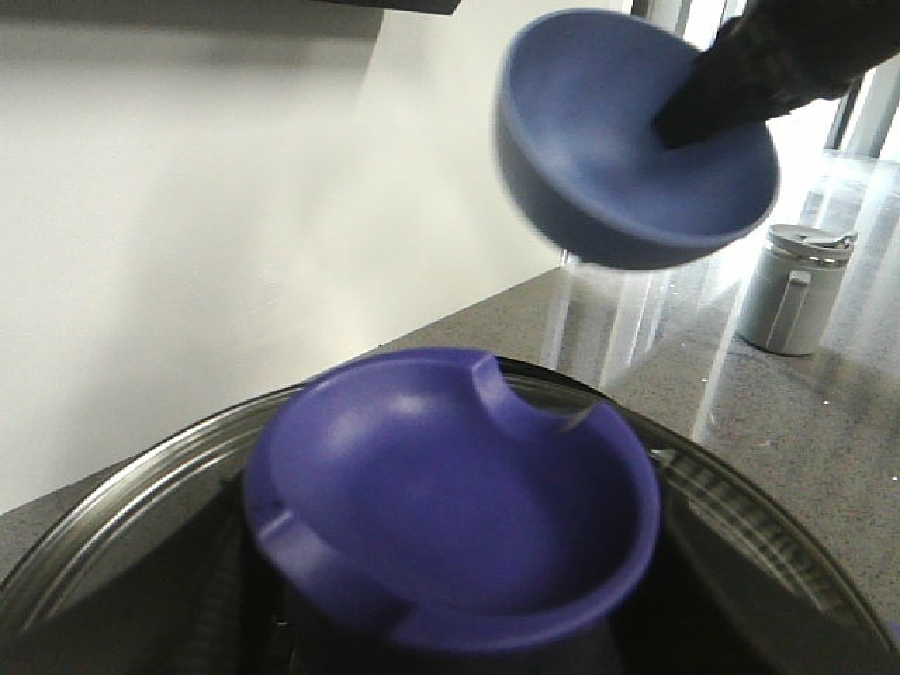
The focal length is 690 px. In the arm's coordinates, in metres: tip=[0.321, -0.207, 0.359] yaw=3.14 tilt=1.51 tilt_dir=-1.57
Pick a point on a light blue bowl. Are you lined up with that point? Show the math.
Light blue bowl: at (592, 175)
Going straight down, the gripper lands at: (448, 506)
Gap right in the picture ≈ 0.085 m
Gap up in the picture ≈ 0.294 m
Picture right, in the arm's axes = (cos(yaw), sin(yaw)) = (cos(3.14), sin(3.14)) = (-1.000, 0.002)
Picture up, in the arm's axes = (-sin(yaw), cos(yaw)) = (-0.002, -1.000)
Move = gap right · picture right + gap up · picture up = 0.085 · (-1.000, 0.002) + 0.294 · (-0.002, -1.000) = (-0.086, -0.294) m
New position = tip + move = (0.321, -0.207) + (-0.086, -0.294) = (0.235, -0.501) m
Distance to move = √((-0.086)² + (-0.294)²) = 0.306 m
Lined up (within 0.02 m)? 0.306 ≥ 0.02, so no
